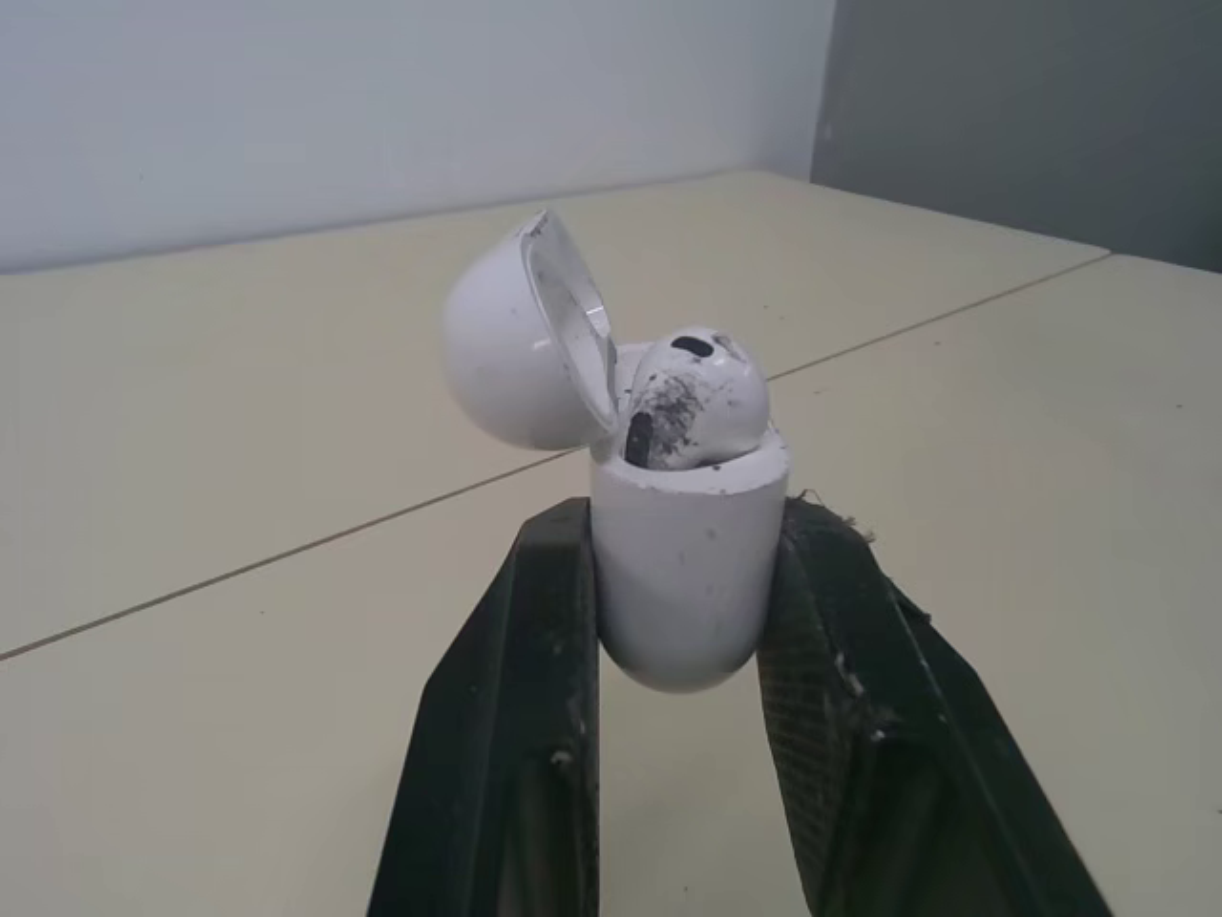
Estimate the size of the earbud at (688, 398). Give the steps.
True span ≈ 1.4 cm
Opposite edges: (631, 398), (768, 398)
Span in pixels = 768 − 631 = 137 px
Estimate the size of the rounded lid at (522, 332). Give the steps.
True span ≈ 2.0 cm
Opposite edges: (497, 244), (556, 450)
Span in pixels = √((556 − 497)² + (450 − 244)²) = 214 px
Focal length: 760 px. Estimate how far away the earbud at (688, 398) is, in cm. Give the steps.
Distance = focal length × true span / span in pixels = 760 × 1.4 / 137 = 7.8 cm
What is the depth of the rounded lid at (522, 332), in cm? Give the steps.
Distance = focal length × true span / span in pixels = 760 × 2.0 / 214 = 7.1 cm
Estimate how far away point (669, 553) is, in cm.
7.2
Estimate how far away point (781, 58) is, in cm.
83.7
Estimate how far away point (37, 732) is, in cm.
18.9
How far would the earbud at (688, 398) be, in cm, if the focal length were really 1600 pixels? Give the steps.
Distance = focal length × true span / span in pixels = 1600 × 1.4 / 137 = 16.4 cm
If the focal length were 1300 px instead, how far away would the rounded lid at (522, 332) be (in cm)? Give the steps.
Distance = focal length × true span / span in pixels = 1300 × 2.0 / 214 = 12.1 cm
